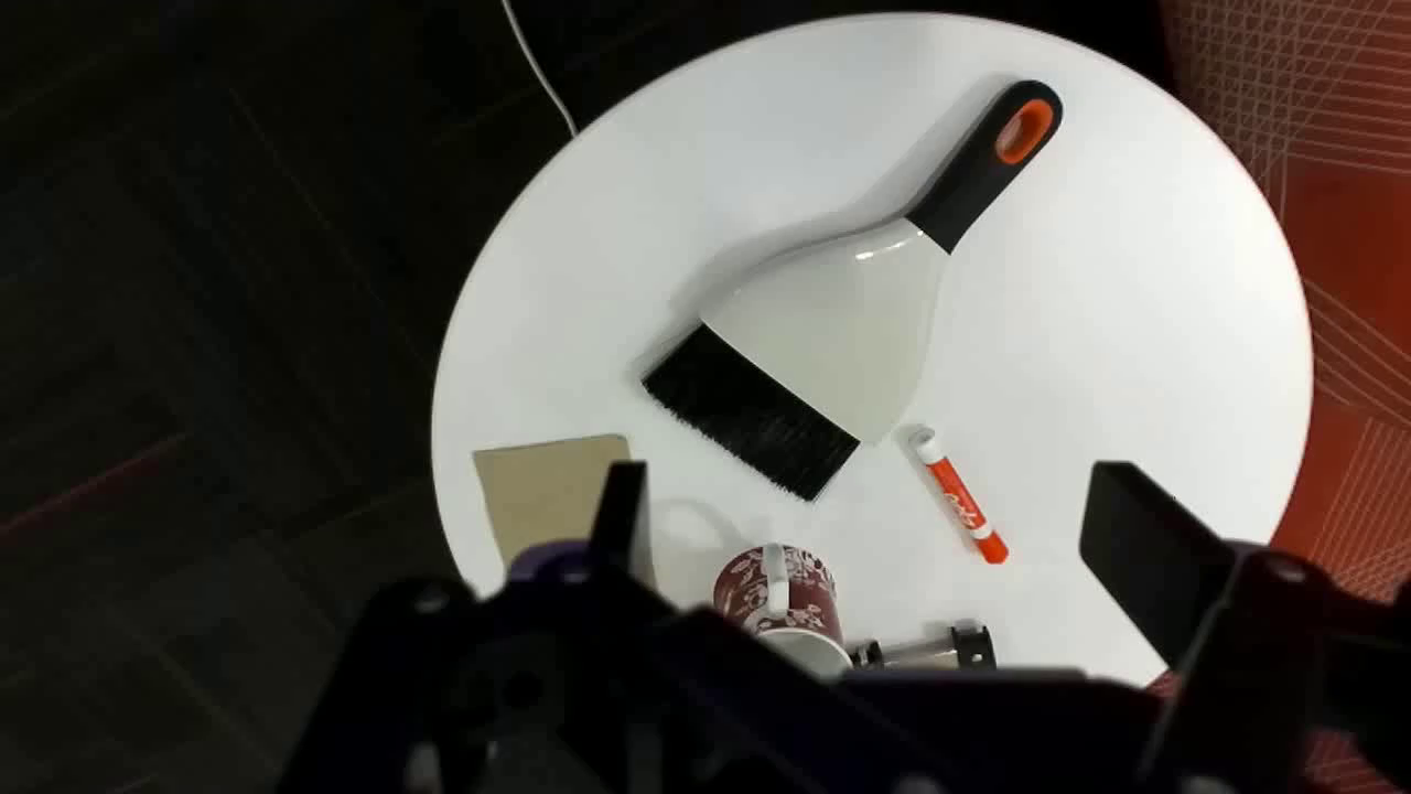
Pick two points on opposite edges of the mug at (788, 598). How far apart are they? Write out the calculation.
True size ≈ 9.3 cm
Edge pixels: (730, 562), (840, 631)
Size in the image = √((840 - 730)² + (631 - 562)²) = 130 px
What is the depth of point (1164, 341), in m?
0.528
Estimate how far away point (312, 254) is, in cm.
122.3
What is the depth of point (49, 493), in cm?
140.6
